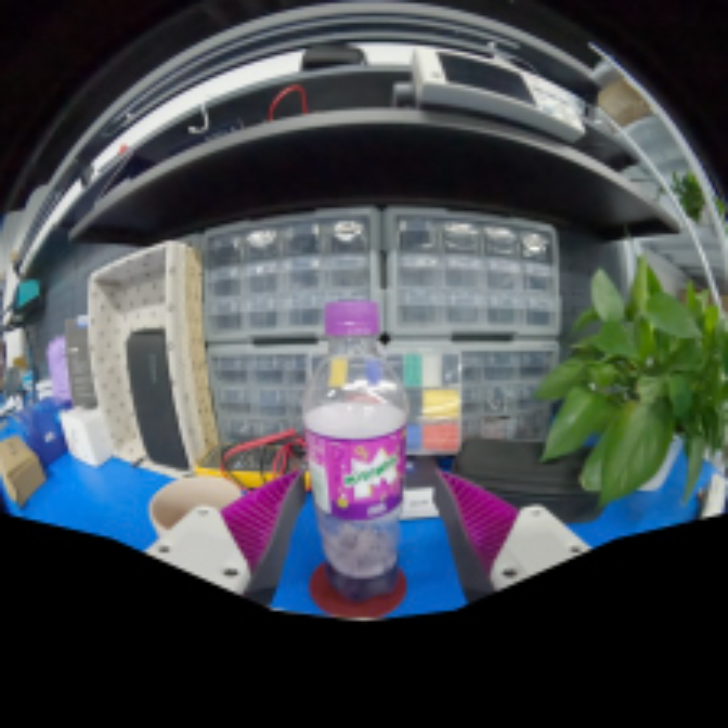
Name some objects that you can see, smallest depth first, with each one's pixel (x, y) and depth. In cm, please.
purple cap plastic bottle: [359, 316]; 14.0 cm
beige bowl: [183, 495]; 21.3 cm
black case: [515, 472]; 26.2 cm
black case: [147, 359]; 31.2 cm
clear plastic drawer cabinet: [450, 274]; 36.4 cm
clear plastic drawer cabinet: [271, 277]; 37.6 cm
clear plastic drawer cabinet: [485, 388]; 39.5 cm
clear plastic drawer cabinet: [258, 391]; 41.3 cm

